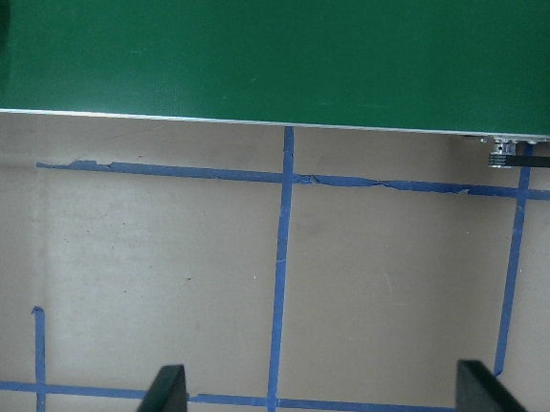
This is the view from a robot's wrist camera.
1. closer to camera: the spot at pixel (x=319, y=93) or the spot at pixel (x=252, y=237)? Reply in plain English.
The spot at pixel (x=319, y=93) is nearer.
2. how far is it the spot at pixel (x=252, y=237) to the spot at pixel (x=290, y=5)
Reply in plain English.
That's roughly 217 millimetres.
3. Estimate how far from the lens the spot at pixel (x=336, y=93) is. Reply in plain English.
That's 357 millimetres.
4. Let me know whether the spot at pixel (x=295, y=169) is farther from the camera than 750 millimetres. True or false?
false
